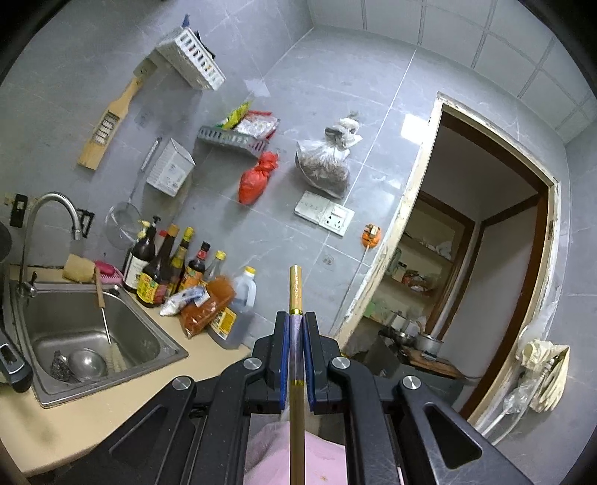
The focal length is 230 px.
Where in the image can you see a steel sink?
(93, 329)

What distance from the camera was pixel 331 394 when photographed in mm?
68

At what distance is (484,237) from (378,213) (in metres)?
1.531

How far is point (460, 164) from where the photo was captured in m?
1.443

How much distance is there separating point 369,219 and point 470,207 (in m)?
1.748

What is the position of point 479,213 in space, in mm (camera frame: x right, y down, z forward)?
(1730, -432, 1607)

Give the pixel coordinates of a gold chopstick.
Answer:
[294,287]

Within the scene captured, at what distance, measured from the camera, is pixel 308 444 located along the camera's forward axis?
378mm

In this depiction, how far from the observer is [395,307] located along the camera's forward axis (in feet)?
6.220

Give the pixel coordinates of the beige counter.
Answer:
(111, 402)

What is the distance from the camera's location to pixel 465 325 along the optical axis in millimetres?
1247

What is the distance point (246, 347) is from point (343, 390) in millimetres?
722

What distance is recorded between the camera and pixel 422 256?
1.881 metres

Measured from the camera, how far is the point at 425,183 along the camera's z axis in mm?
1780

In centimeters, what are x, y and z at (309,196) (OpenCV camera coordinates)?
(4.5, -20.2, 71.2)

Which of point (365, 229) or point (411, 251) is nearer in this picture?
point (365, 229)

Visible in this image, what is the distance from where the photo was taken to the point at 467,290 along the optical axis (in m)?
1.450

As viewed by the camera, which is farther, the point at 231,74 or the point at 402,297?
the point at 402,297

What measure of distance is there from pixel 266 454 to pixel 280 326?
44.6 cm

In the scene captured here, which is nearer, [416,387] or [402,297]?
[416,387]
